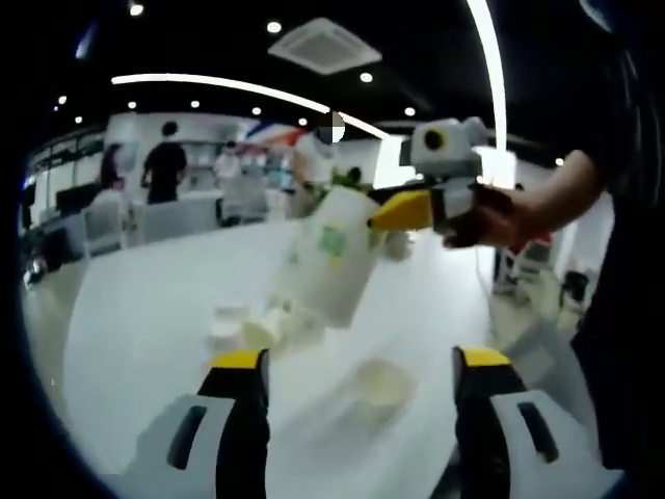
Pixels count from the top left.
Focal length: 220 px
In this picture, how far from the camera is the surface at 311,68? 196.9 centimetres
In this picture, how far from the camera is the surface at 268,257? 74.5 centimetres
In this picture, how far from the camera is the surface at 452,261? 98.0 centimetres
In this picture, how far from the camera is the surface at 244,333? 29.4 centimetres
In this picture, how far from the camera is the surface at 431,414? 25.5 centimetres
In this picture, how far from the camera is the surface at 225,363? 8.2 centimetres
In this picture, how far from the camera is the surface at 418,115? 386.3 centimetres
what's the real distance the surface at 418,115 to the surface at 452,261 422.9 centimetres
